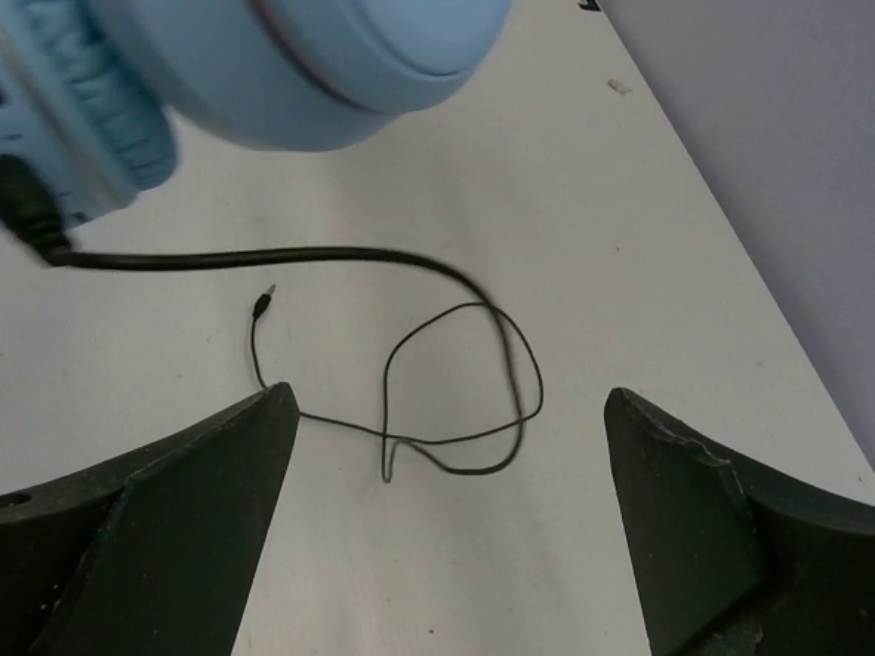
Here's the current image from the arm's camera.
Q: how far is the hand from the blue cup seen at <280, 46> at the finger tips
Measure in metres. Reply in plain English.
A: Measured at the fingertips, my distance to the blue cup seen at <280, 46> is 0.090 m.
